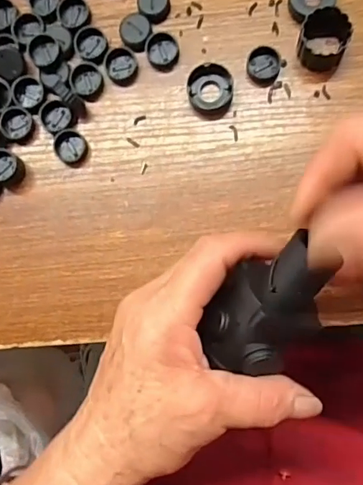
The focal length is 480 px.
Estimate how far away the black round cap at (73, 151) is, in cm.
32.0
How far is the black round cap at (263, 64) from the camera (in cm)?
31.0
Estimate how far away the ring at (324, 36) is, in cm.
29.8
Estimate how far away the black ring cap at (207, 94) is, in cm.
31.1
